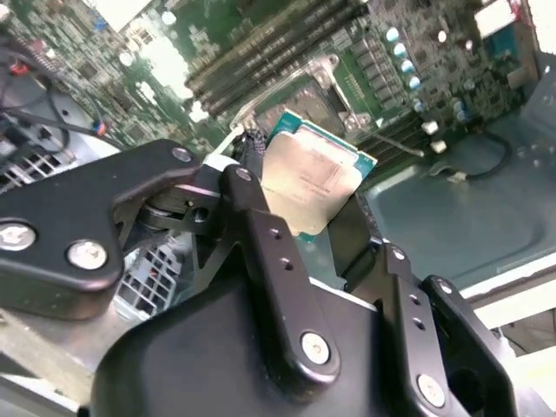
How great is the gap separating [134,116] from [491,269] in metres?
0.282

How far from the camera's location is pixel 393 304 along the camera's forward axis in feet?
0.300

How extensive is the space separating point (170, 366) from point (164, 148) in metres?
0.069

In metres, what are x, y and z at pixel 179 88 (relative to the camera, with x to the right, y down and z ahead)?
(-0.078, -0.094, 0.275)

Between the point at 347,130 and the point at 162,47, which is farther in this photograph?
the point at 347,130

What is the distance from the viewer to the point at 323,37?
9.98 inches

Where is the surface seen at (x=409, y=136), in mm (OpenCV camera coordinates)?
(114, -59, 294)

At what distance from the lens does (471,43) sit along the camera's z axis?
251 millimetres

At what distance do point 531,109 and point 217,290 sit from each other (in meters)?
0.253

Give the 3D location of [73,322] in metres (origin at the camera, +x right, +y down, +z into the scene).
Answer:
(-0.037, 0.021, 0.062)

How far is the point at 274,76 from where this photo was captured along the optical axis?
268 mm

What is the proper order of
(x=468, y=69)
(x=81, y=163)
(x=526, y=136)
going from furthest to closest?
(x=81, y=163) > (x=468, y=69) > (x=526, y=136)

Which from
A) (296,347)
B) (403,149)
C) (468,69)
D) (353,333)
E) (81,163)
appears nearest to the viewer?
(296,347)

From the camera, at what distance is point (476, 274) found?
0.633ft

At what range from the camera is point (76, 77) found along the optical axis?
271mm

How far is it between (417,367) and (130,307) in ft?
0.956

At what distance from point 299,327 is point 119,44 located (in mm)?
269

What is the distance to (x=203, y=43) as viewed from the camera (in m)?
0.257

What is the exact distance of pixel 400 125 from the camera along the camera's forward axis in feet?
0.951

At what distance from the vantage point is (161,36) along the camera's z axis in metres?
0.254

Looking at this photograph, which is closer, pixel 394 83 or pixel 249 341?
pixel 249 341

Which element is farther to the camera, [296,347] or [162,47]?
[162,47]

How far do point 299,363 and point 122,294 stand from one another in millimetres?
292
